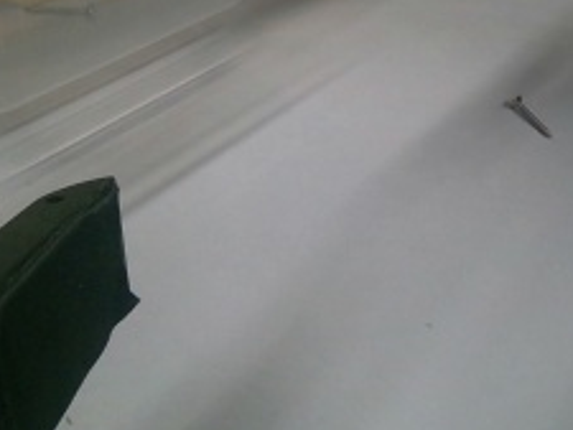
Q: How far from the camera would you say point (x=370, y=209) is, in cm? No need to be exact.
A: About 20 cm
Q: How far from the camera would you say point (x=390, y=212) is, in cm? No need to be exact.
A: About 20 cm
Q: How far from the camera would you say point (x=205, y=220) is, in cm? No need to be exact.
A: About 19 cm
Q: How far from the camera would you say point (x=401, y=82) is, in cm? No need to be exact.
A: About 25 cm
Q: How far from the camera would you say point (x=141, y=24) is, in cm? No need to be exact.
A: About 20 cm
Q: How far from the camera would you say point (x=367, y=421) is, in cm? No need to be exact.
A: About 16 cm
